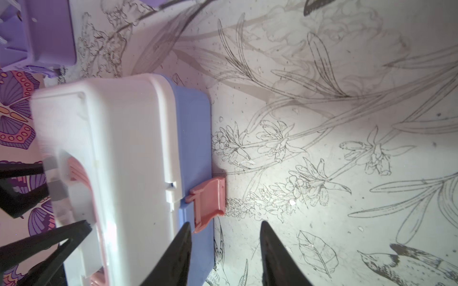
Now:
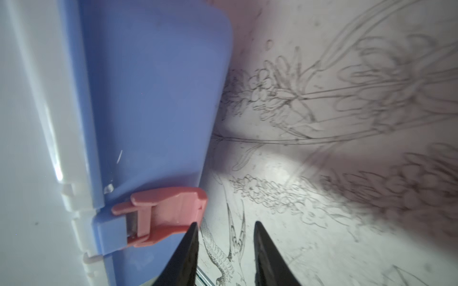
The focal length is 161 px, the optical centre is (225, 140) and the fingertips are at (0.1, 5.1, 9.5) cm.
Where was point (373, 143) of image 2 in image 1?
[277, 168]
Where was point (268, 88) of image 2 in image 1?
[224, 142]
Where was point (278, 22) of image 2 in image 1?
[224, 109]
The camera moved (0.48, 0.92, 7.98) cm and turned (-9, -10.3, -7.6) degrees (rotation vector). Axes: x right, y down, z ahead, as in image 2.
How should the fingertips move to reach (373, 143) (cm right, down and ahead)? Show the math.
In image 1: (277, 168)
Lens distortion: small
Without the rotation = (277, 168) rotated by (9, 10.3, 7.6) degrees = (307, 153)
Parallax in x = 307 - 373 = -66 px
Pixels from centre = 307 - 225 = 82 px
Depth = (focal length * move right - pixels from centre * move ahead) / parallax = (161 * 0.48 - 82 * 7.98) / (-66) = (77.28 - 654.36) / (-66) = -577.08 / (-66) = 8.7 cm
Right of the camera = (x - centre x) * depth / focal length = (373 - 225) * 8.7 / 161 = 8.0 cm
Down from the camera = (y - centre y) * depth / focal length = (143 - 140) * 8.7 / 161 = 0.2 cm
From the fingertips = (right, down, depth) - fingertips = (8.0, 0.2, 8.7) - (0.1, 5.1, 9.5) = (7.9, -4.9, -0.8) cm
Between the fingers? no
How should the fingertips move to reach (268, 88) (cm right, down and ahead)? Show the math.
In image 1: (224, 142)
Lens distortion: small, but non-square pixels can throw off triangulation
Depth by eye ~ 12.1 cm
Right of the camera ~ 3.3 cm
Down from the camera ~ -3.6 cm
From the fingertips = (right, down, depth) - fingertips = (3.3, -3.6, 12.1) - (0.1, 5.1, 9.5) = (3.2, -8.7, 2.6) cm
Between the fingers? no
